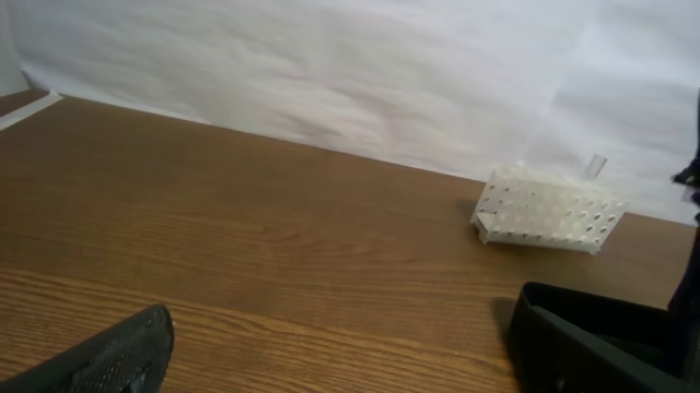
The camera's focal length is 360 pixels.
Input: Give the 3D distance separating the rack near column 547, row 207 and the point at column 101, row 25.
A. 72.1 cm
B. 44.9 cm
C. 28.0 cm
D. 115.7 cm
Output: A
Input: what depth is the rack near column 547, row 207 at
A. 12.6 cm
B. 29.5 cm
C. 45.0 cm
D. 19.3 cm
Output: C
Input: The point at column 453, row 150 vs the point at column 574, row 255: is the first one nearer the camera?
A. No
B. Yes
Output: A
Input: How far from the camera would you say the point at column 38, row 195 is?
A. 38.6 cm
B. 20.0 cm
Output: A
